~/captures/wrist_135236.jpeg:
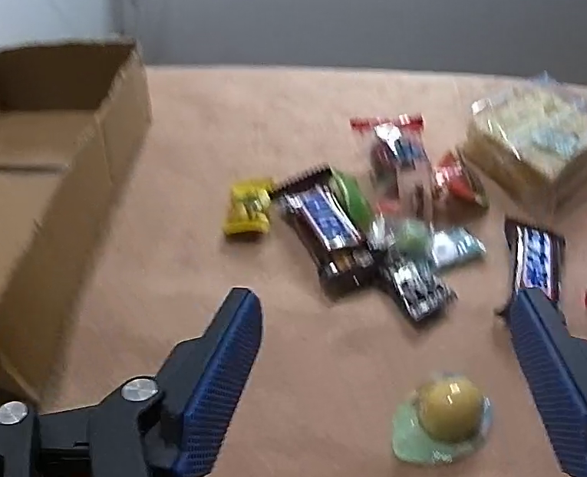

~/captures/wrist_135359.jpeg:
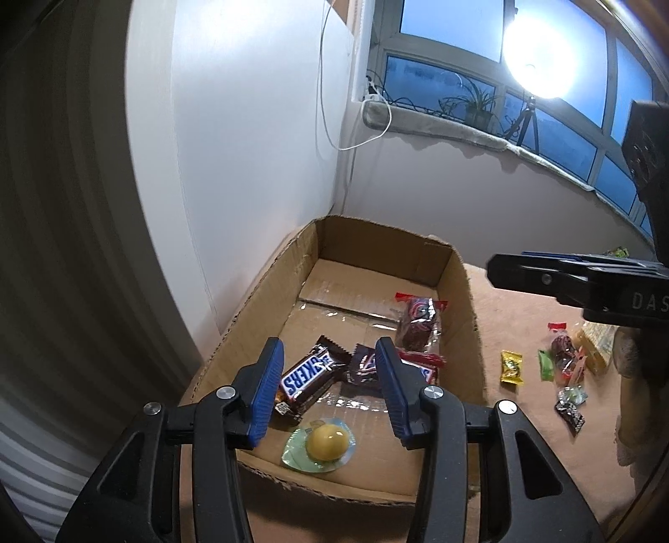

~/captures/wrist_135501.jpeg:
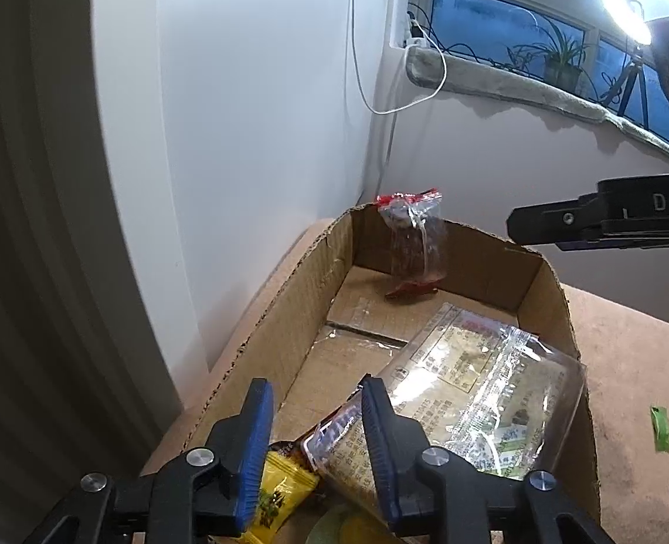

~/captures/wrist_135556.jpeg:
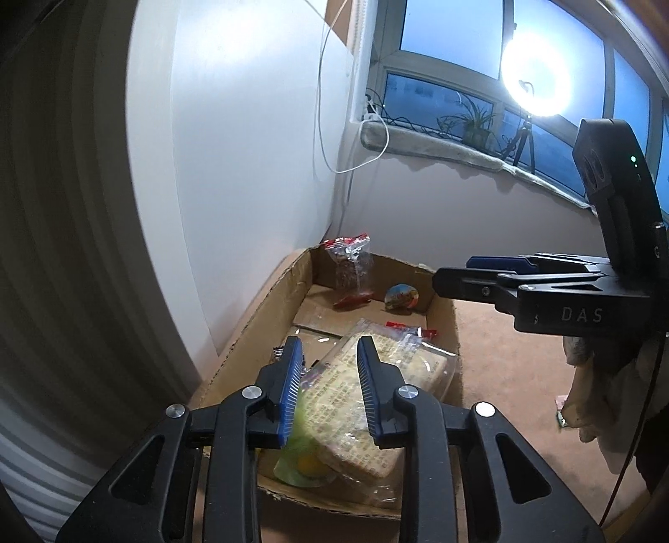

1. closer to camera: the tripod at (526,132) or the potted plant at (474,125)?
The tripod.
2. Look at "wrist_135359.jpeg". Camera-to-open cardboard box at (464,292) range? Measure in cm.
Depth: 21.7 centimeters.
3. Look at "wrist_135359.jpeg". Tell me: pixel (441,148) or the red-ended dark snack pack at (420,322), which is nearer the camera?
The red-ended dark snack pack at (420,322).
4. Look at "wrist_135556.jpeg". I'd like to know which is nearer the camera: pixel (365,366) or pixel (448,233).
Closer: pixel (365,366)
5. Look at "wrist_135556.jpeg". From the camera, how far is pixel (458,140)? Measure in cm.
Estimated at 100.8 centimeters.
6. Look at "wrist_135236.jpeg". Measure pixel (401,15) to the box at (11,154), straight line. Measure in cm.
About 68.5 centimeters apart.
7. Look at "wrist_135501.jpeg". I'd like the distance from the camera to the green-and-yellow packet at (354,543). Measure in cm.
The camera is 12.6 centimeters from the green-and-yellow packet at (354,543).
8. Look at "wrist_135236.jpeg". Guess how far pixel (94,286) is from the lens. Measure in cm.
About 25.0 centimeters.
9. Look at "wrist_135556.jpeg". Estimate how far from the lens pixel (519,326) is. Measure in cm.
Looks like 8.6 centimeters.
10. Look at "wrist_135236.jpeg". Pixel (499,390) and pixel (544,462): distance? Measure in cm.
That's roughly 4.3 centimeters.
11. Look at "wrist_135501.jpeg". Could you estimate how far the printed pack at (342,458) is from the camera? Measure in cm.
Looks like 12.9 centimeters.
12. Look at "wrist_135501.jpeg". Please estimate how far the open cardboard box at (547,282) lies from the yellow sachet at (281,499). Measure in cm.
23.2 centimeters
